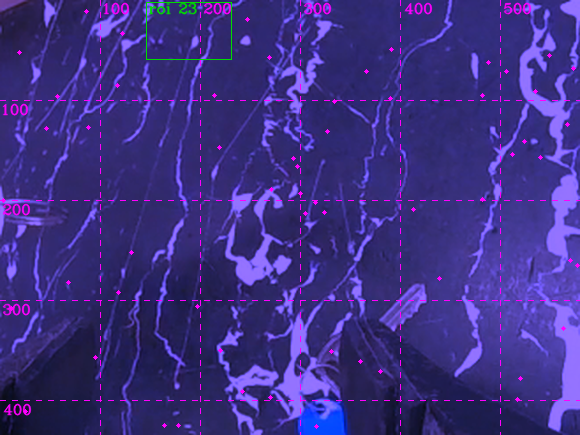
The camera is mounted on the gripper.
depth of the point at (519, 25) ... 10.5 inches
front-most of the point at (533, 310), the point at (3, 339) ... The point at (533, 310)
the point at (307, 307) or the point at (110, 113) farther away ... The point at (110, 113)
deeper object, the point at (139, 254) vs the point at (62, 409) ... The point at (139, 254)
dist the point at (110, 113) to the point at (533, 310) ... 8.4 inches
